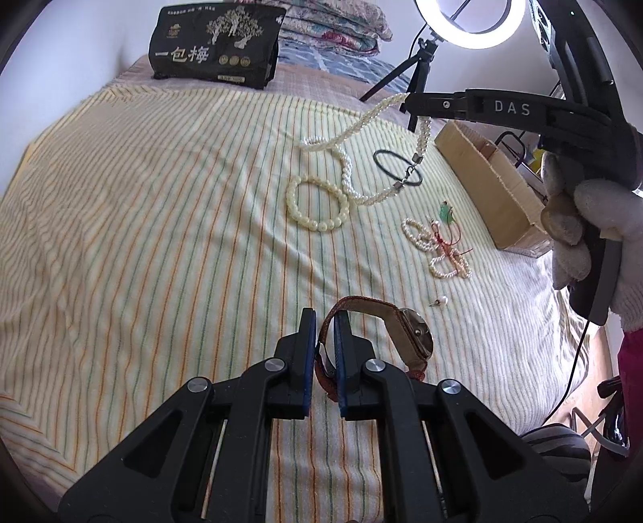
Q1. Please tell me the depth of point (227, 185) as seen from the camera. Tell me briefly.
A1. It's 18.8 centimeters away.

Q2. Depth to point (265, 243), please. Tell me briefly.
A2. It's 17.2 centimeters away.

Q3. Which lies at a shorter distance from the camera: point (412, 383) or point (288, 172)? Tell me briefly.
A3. Pretty sure it's point (412, 383).

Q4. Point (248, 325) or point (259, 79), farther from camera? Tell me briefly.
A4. Point (259, 79) is more distant.

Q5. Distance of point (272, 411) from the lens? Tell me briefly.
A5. Looks like 6.1 centimeters.

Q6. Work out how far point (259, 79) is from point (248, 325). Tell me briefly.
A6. 37.2 centimeters or so.

